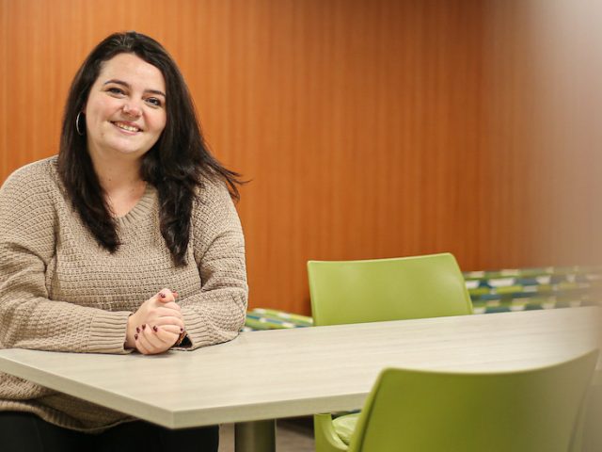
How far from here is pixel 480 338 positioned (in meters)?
2.05

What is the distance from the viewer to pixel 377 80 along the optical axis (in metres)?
5.23

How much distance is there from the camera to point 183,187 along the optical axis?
7.05 ft

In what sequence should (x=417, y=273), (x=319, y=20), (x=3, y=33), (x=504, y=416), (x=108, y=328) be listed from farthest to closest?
(x=319, y=20) > (x=3, y=33) > (x=417, y=273) > (x=108, y=328) > (x=504, y=416)

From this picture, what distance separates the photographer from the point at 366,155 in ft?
17.1

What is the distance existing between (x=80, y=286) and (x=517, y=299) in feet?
12.0

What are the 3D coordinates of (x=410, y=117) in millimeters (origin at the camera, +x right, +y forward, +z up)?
(696, 5375, 690)

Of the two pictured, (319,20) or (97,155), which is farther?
(319,20)

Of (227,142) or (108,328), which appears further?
(227,142)

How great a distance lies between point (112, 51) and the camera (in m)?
2.17

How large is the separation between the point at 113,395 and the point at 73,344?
0.42 meters

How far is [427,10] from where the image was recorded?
538 cm

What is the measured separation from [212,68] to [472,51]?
72.8 inches

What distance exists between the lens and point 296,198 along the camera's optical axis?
196 inches

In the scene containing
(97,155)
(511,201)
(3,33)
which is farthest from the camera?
(3,33)

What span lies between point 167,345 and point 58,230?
0.43 meters

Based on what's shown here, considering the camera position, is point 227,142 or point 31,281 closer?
point 31,281

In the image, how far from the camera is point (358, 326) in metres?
2.24

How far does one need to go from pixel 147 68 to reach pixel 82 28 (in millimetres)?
2313

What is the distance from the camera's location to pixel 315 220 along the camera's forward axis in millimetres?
5047

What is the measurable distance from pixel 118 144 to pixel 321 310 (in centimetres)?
83

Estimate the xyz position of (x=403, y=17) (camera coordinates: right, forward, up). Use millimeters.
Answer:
(643, 5289, 1302)

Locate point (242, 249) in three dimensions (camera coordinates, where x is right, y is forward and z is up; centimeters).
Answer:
(-15, 213, -6)
